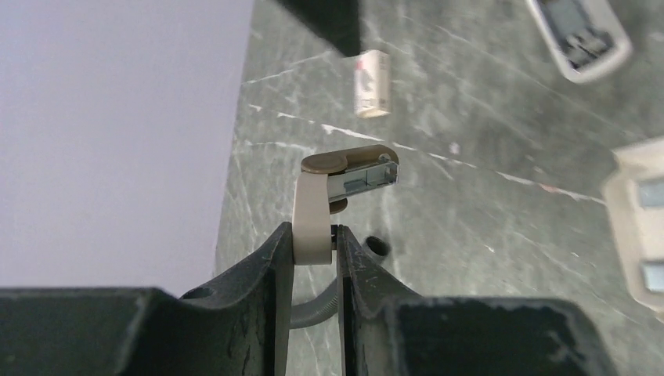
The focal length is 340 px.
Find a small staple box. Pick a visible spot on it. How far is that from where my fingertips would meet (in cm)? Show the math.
Where the fingertips would meet: at (317, 230), depth ≈ 14.9 cm
Small staple box: at (372, 68), depth ≈ 29.8 cm
Forward = object depth - fingertip depth = 29.8 - 14.9 = 14.9 cm
Right of the fingertips ≈ 4.2 cm
Down from the fingertips ≈ -12.5 cm
Total distance = √(forward² + right² + down²) = √(14.9² + 4.2² + (-12.5)²) = 19.9 cm
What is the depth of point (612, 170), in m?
0.175
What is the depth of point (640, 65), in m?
0.168
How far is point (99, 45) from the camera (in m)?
0.473
